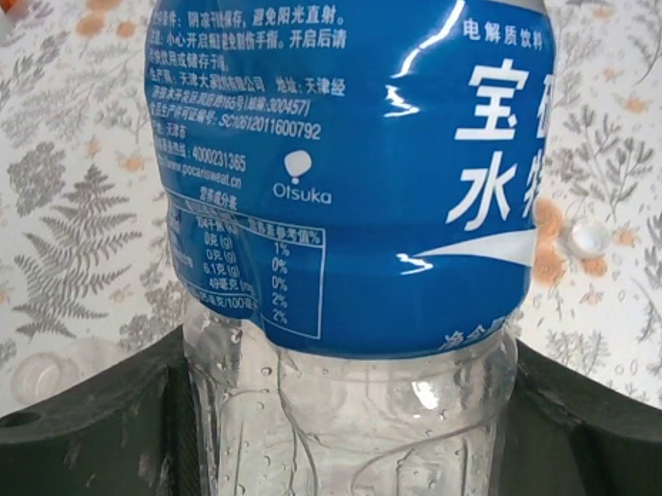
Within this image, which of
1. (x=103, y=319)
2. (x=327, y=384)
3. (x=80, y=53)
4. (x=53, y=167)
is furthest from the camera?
(x=80, y=53)

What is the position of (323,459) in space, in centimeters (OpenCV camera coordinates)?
(-0.1, 3.7, 9.7)

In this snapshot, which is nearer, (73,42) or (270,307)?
(270,307)

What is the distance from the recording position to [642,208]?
0.46 meters

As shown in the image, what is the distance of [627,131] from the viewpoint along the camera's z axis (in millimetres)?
492

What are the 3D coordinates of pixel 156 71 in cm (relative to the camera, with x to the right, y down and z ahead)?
(-2.5, -2.5, 8.0)

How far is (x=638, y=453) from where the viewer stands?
52 mm

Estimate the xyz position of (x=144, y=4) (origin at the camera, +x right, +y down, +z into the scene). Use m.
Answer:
(-0.195, -0.255, 0.584)

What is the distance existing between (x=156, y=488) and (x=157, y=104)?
6.0 centimetres

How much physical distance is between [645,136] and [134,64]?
0.48 metres

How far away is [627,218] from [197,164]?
0.46m

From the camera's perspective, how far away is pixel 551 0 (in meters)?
0.56

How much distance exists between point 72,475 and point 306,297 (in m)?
0.03

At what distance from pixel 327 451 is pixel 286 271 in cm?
3.9

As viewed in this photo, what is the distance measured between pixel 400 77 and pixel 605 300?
422 mm

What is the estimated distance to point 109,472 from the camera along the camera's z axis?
0.07m

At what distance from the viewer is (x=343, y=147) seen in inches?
2.57

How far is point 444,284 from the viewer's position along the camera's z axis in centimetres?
7.2

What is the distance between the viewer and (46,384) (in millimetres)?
419

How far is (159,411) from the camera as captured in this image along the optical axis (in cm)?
9.1

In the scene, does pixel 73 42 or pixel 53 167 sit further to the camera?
pixel 73 42

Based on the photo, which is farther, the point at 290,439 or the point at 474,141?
the point at 290,439

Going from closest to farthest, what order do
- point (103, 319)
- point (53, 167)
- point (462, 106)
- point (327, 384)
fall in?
point (462, 106), point (327, 384), point (103, 319), point (53, 167)
